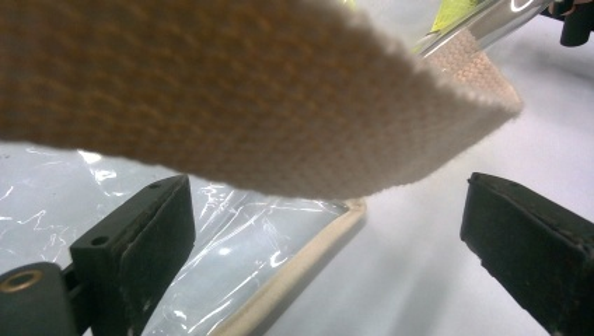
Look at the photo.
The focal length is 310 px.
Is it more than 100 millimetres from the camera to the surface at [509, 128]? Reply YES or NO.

YES

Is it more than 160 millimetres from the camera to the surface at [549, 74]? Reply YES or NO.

YES

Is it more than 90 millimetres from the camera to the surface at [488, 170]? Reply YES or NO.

YES

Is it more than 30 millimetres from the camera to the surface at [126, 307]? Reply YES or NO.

YES

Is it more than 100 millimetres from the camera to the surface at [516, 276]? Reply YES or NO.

NO

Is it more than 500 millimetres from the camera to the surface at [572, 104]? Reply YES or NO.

NO

